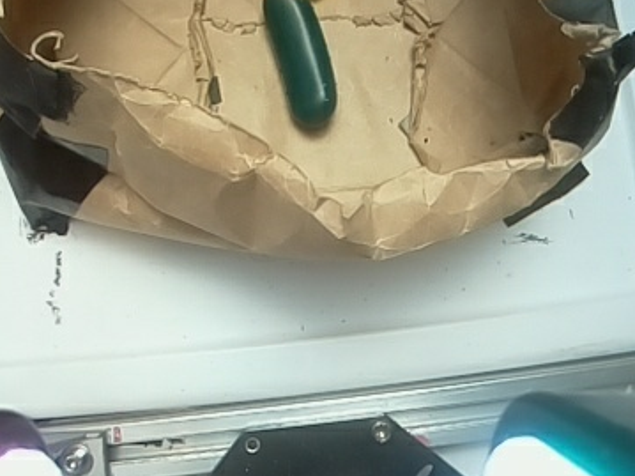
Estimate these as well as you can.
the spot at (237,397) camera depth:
281 mm.
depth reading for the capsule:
285 mm.
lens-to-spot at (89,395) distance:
274 mm.
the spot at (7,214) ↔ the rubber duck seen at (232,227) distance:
No rubber duck visible.
